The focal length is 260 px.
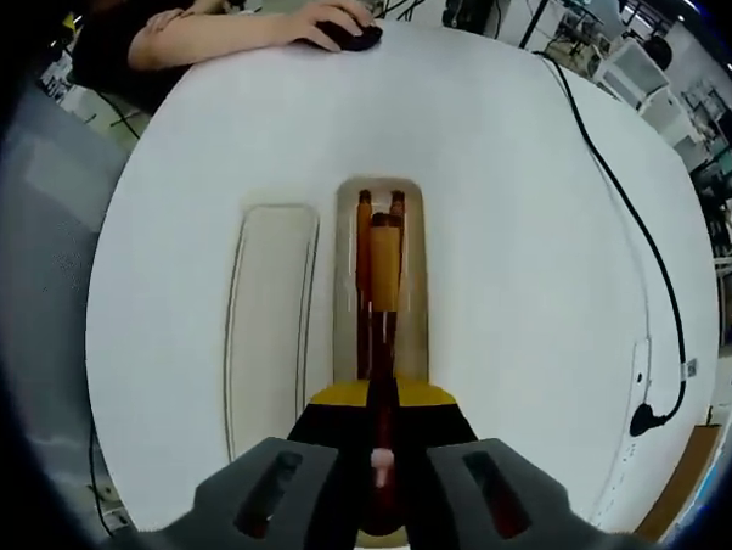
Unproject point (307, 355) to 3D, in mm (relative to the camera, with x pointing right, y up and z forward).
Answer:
(-35, -48, 144)

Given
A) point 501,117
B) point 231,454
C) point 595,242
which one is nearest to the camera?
point 231,454

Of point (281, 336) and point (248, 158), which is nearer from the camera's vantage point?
point (281, 336)

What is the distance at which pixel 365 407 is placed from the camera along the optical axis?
8.3cm

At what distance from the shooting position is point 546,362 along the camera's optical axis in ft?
0.458

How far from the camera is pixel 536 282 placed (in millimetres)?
152

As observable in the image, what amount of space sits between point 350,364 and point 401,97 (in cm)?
22.0

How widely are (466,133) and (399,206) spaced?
100 mm

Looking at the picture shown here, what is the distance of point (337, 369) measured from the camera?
14.1 centimetres

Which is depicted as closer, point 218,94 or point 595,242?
point 595,242

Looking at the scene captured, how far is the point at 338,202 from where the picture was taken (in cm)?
16.6

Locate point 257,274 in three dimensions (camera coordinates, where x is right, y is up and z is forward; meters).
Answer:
(-0.070, 0.000, 0.155)

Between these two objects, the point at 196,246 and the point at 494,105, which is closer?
the point at 196,246

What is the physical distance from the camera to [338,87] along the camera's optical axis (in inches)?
7.70

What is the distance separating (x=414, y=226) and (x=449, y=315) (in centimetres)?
6.0

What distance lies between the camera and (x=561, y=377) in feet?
0.446

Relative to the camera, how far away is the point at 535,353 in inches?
5.56

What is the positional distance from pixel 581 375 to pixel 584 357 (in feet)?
0.048

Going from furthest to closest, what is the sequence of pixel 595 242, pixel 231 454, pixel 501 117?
1. pixel 501 117
2. pixel 595 242
3. pixel 231 454

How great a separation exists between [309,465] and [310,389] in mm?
91

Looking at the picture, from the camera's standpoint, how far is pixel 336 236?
160mm

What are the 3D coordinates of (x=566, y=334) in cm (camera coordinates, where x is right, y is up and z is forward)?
(14.6, -4.6, 14.3)

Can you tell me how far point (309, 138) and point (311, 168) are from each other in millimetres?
32
